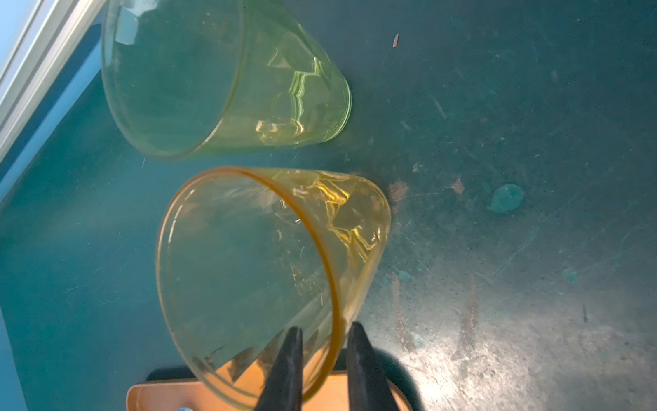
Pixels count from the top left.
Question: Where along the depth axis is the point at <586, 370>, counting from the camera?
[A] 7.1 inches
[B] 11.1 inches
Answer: [A] 7.1 inches

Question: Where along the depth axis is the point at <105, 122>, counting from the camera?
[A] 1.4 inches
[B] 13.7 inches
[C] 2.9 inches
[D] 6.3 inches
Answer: [B] 13.7 inches

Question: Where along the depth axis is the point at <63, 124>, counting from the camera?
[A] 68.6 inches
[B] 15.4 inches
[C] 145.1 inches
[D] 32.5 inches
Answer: [B] 15.4 inches

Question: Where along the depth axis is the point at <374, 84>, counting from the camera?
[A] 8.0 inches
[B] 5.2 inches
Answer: [A] 8.0 inches

